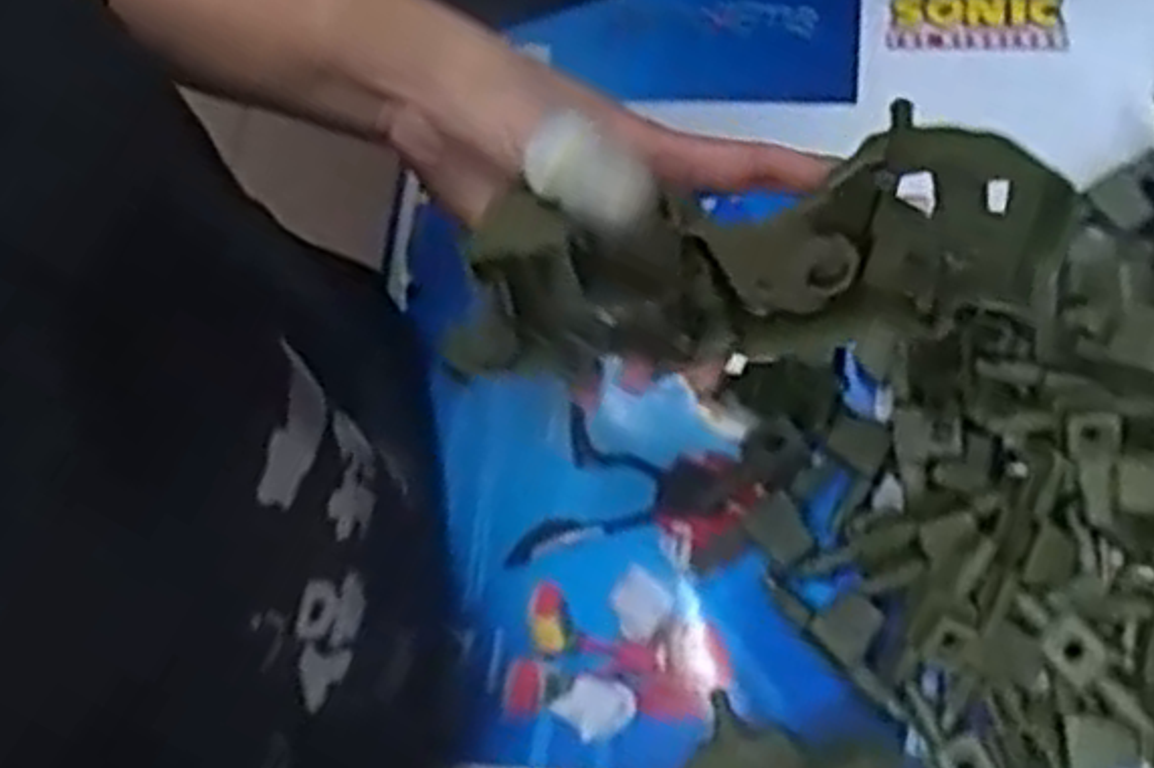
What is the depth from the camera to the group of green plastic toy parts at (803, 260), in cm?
41.5
